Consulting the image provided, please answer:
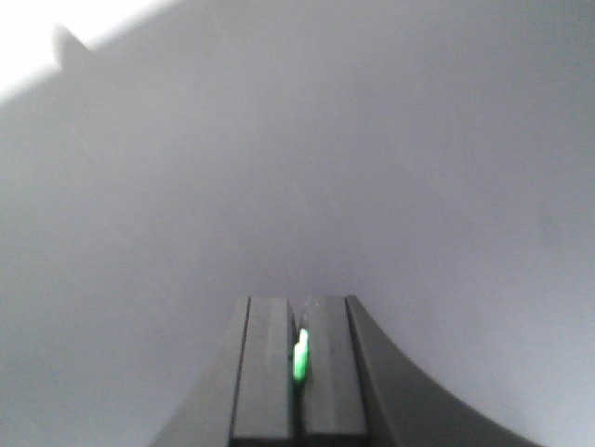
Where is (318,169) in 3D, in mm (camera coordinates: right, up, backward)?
(13, 24, -278)

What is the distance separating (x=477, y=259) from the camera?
28.3 cm

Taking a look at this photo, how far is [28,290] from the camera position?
0.333m

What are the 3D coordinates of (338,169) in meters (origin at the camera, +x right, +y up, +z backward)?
(0.025, 0.023, -0.274)

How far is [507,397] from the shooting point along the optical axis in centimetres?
26.1

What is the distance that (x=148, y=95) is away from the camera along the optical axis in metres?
0.383

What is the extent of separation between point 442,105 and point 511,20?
0.089 meters

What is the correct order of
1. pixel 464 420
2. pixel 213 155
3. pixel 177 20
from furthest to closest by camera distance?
pixel 177 20 → pixel 213 155 → pixel 464 420

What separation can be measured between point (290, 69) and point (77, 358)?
23.5 centimetres

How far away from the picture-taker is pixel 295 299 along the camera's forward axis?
0.833 feet

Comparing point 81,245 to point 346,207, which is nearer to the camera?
point 346,207

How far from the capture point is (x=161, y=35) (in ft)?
1.354

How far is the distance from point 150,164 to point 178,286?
109 mm

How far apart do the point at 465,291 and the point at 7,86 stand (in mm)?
457

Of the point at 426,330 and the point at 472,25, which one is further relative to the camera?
the point at 472,25

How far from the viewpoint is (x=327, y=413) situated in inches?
2.99

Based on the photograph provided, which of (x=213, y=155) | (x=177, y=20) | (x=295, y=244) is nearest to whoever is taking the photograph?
(x=295, y=244)

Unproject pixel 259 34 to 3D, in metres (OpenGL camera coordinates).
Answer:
(-0.029, 0.134, -0.357)

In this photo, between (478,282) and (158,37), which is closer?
(478,282)

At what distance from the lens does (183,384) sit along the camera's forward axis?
0.250 meters

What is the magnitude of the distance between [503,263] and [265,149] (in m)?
0.165

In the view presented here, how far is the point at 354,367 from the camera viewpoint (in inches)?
3.42

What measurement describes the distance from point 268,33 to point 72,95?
20.2 centimetres
